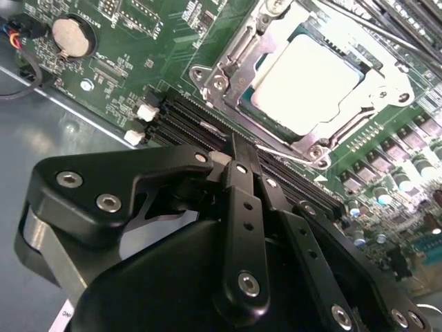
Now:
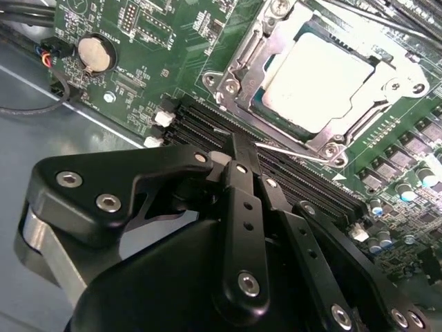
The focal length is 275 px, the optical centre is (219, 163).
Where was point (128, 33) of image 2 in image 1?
[110, 17]
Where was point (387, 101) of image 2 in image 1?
[373, 108]
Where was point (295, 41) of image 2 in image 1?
[289, 41]
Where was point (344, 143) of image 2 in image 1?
[329, 146]
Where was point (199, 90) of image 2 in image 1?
[185, 84]
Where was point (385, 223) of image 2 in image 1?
[360, 223]
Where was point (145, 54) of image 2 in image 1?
[128, 41]
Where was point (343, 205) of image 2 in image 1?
[323, 205]
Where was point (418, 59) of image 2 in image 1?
[407, 70]
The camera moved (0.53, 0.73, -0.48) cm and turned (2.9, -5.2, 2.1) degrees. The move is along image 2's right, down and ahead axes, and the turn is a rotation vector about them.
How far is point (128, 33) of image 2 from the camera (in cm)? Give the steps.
Match in image 1: (110, 17)
Lens distortion: small
Without the rotation = (110, 17) rotated by (-2.9, 5.2, -2.1) degrees = (136, 42)
Shift in y = 42 - 33 = 9 px, too small to triangulate
Depth by eye: about 15.5 cm
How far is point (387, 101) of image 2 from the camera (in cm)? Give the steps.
Match in image 1: (373, 108)
Lens distortion: small
Without the rotation = (373, 108) rotated by (-2.9, 5.2, -2.1) degrees = (404, 113)
Shift in x = 404 - 387 = 17 px
Pixels from centre = 404 - 219 = 185 px
Depth = (focal length * move right - pixels from centre * move ahead) / shift = (275 * 0.53 - 185 * (-0.48)) / 17 = (145.75 - (-88.8)) / 17 = 234.55 / 17 = 13.8 cm
